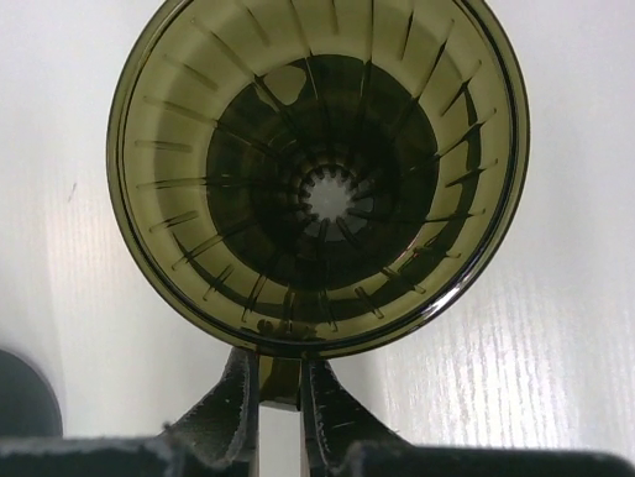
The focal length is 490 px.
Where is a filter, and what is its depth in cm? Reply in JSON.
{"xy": [319, 155], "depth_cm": 18.6}
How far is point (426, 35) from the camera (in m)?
0.127
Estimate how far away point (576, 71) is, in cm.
18.6
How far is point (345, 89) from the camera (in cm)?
15.9
